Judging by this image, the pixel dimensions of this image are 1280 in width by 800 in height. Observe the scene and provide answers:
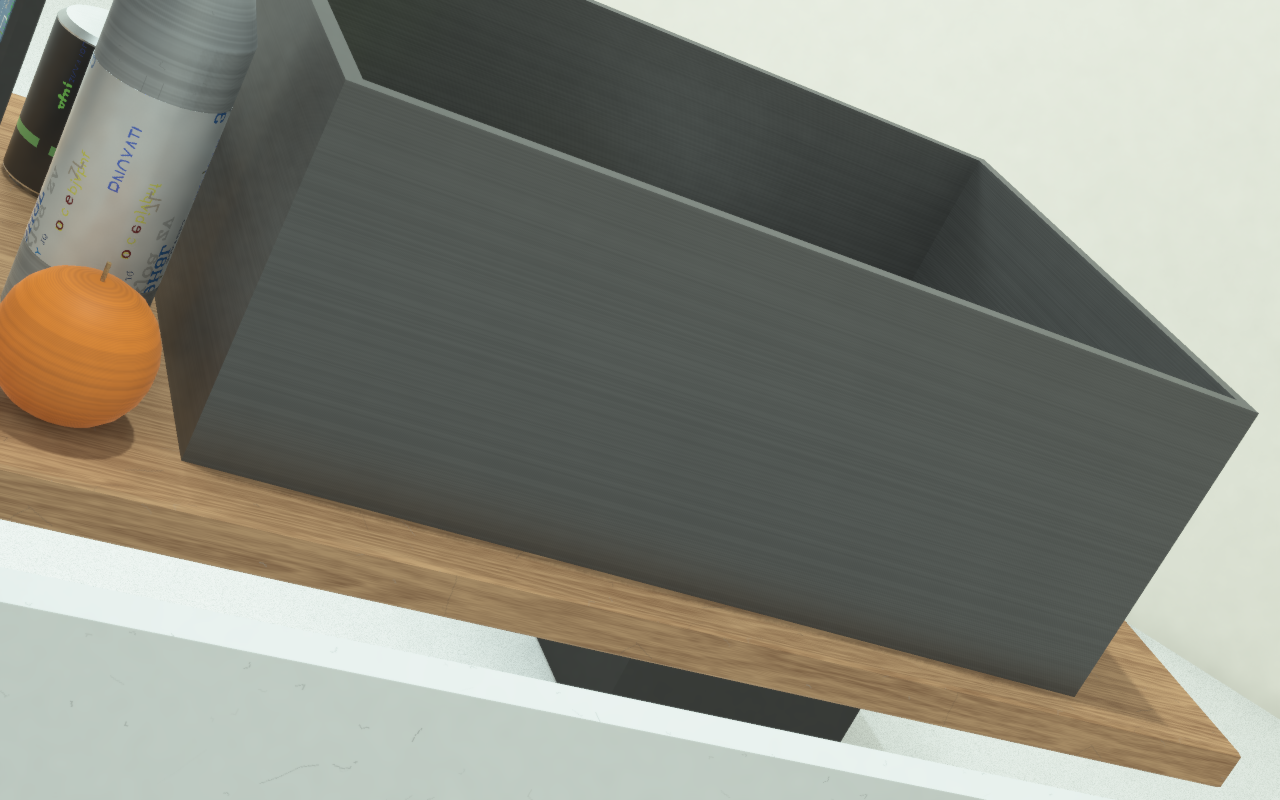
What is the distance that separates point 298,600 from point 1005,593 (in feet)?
5.598

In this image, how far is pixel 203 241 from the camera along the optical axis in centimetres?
111.3

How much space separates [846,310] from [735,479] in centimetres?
11.6

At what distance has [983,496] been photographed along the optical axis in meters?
1.184

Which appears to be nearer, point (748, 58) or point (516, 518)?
point (516, 518)

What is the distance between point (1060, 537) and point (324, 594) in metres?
1.762

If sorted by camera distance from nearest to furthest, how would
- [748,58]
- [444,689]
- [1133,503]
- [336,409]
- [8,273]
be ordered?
[444,689], [336,409], [8,273], [1133,503], [748,58]

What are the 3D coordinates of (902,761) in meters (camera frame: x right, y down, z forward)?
(0.108, 0.148, 0.821)

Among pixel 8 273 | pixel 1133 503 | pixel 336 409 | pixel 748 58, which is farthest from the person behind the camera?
pixel 748 58

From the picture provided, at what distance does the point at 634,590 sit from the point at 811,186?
18.70 inches

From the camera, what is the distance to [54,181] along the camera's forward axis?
41.45 inches

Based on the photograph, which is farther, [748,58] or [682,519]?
[748,58]

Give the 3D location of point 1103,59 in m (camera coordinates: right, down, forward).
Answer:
(0.936, -0.688, 4.039)

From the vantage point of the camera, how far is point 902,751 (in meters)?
3.214

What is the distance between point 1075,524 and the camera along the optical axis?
1215 millimetres

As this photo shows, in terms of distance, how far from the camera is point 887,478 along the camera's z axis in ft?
3.798

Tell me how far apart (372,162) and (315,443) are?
159 mm

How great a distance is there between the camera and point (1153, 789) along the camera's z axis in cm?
353.0

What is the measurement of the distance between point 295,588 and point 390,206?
1882mm

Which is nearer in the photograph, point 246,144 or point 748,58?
point 246,144

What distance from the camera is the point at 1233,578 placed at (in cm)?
411.1

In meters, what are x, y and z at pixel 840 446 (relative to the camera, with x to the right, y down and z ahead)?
(0.114, 0.026, 1.137)

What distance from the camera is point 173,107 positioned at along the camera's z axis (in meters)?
1.025
